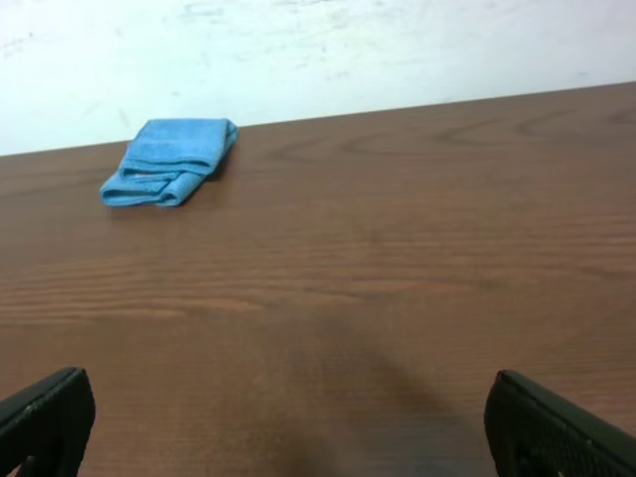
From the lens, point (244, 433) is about 24.9 centimeters away.
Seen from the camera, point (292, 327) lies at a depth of 31.1 centimeters.
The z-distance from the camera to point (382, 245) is 37.6 centimeters.
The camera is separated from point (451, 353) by 28.5 centimeters.
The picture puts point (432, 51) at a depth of 58.3 centimeters.
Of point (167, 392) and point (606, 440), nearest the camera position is point (606, 440).
